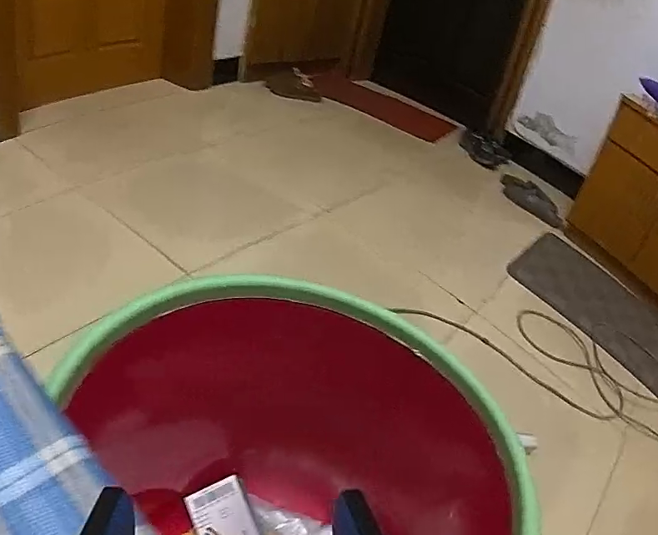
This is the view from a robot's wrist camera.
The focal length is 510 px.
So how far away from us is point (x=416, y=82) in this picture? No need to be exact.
It's 105 in away.
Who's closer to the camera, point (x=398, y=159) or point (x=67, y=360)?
Looks like point (x=67, y=360).
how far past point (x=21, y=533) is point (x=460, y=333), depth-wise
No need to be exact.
Point (x=460, y=333) is farther by 41 in.
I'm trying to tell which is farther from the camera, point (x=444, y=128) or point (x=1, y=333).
The farther one is point (x=444, y=128).
